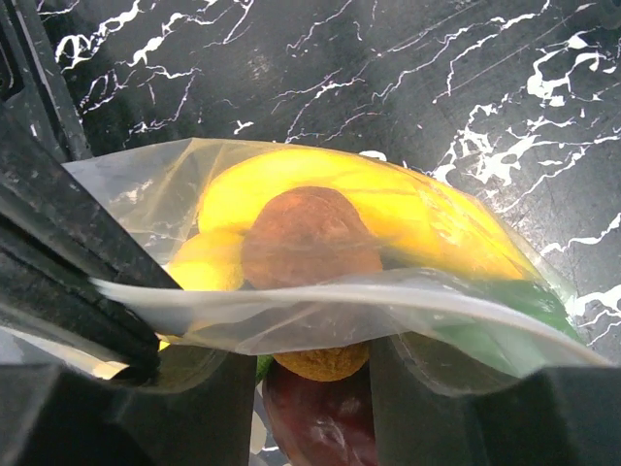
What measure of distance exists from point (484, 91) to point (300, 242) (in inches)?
7.39

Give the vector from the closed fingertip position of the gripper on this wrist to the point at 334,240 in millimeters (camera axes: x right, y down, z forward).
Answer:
(6, -18, -17)

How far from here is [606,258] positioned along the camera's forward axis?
0.237 m

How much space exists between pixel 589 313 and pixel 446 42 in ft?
0.607

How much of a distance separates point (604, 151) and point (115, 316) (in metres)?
0.269

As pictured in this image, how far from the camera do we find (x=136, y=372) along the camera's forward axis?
0.073 metres

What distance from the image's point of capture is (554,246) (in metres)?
0.246

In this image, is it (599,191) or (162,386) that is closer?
(162,386)

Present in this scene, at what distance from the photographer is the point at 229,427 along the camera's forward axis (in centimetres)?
8.1

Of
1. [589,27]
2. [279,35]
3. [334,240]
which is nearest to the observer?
[334,240]

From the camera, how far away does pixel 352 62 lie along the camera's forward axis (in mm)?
279

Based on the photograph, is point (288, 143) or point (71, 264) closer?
point (71, 264)

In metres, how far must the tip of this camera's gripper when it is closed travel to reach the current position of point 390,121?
0.163

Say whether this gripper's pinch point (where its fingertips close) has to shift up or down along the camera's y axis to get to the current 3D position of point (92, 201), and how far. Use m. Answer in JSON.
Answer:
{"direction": "up", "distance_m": 0.025}

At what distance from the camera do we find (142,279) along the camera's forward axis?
0.066 meters

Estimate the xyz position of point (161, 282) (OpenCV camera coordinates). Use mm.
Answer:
(-24, 8, 69)

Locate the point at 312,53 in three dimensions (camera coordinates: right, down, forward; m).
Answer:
(0.002, -0.122, 0.287)

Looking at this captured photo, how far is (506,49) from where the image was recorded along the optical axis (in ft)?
0.818

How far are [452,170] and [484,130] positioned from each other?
30 mm

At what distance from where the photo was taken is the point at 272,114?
11.75 inches

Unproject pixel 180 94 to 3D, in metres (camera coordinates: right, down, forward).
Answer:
(-0.098, -0.105, 0.321)

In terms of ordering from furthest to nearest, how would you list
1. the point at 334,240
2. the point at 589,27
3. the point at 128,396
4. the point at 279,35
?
1. the point at 279,35
2. the point at 589,27
3. the point at 334,240
4. the point at 128,396

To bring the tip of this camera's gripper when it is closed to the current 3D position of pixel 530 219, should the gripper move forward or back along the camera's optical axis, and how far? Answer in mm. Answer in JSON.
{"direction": "forward", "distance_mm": 100}

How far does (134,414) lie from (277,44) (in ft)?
0.957

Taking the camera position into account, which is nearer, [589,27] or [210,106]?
[589,27]

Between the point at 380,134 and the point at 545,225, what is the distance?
0.116 meters

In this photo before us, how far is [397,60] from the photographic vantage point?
0.270 meters
